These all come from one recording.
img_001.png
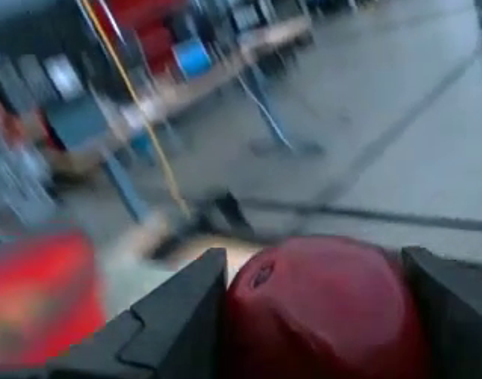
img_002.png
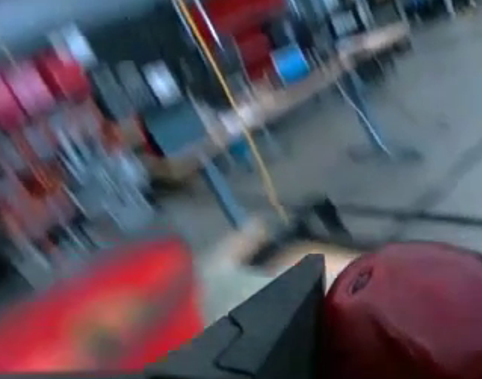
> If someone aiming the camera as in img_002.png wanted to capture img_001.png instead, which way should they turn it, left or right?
right
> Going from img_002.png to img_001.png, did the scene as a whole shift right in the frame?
no
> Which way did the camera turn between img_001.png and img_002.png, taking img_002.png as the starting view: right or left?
right
